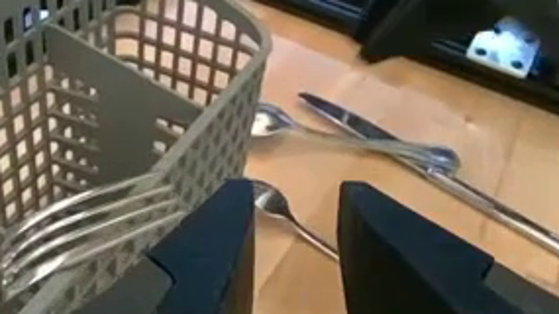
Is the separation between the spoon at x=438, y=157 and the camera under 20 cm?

No.

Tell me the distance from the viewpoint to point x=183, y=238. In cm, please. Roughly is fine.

I'd say 8 cm.

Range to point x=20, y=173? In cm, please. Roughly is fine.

Somewhere near 31 cm.

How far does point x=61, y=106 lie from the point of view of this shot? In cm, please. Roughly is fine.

The depth is 30 cm.

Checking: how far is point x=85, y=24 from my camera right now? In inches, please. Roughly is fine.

I'd say 11 in.

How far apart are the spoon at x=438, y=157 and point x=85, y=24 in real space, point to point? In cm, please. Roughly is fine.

They're about 27 cm apart.

